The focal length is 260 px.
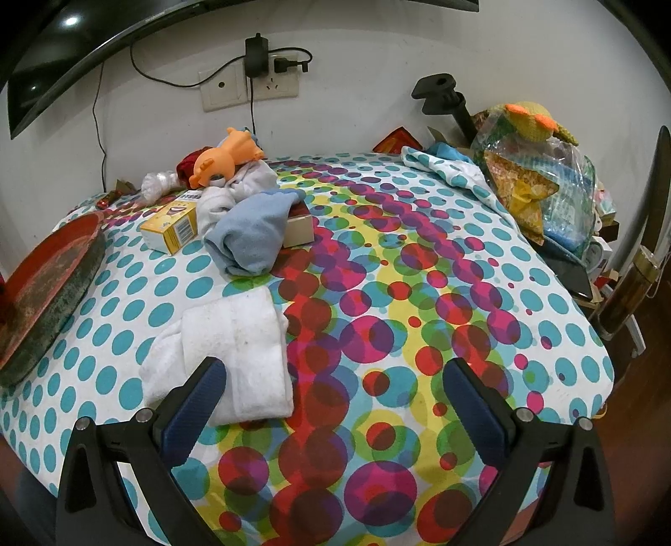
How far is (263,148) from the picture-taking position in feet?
1.345

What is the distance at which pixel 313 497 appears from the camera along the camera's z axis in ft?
0.296

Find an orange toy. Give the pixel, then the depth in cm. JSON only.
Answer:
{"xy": [227, 158], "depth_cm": 22.5}

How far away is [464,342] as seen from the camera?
0.487 feet

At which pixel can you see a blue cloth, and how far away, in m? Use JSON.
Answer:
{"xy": [252, 235], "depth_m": 0.173}

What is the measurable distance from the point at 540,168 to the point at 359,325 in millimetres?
406

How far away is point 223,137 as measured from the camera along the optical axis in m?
0.383

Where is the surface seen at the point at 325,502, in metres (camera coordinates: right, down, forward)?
(-0.004, 0.100, 0.089)

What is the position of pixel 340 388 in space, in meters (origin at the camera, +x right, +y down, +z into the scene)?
(0.003, 0.056, 0.133)

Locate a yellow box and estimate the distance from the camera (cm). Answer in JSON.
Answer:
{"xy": [170, 229], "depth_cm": 21.4}

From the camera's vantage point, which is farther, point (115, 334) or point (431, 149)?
point (431, 149)

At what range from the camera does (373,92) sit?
35.6cm

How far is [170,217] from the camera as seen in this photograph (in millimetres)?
225

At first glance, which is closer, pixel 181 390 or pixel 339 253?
pixel 181 390

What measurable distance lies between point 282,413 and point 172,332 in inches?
2.83

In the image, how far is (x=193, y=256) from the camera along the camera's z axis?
0.730 feet

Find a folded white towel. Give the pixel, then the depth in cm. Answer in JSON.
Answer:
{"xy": [239, 349], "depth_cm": 11.2}

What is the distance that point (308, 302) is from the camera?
178 mm

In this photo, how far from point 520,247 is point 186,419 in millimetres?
305

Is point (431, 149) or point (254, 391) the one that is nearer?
point (254, 391)

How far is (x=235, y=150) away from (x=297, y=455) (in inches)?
10.53
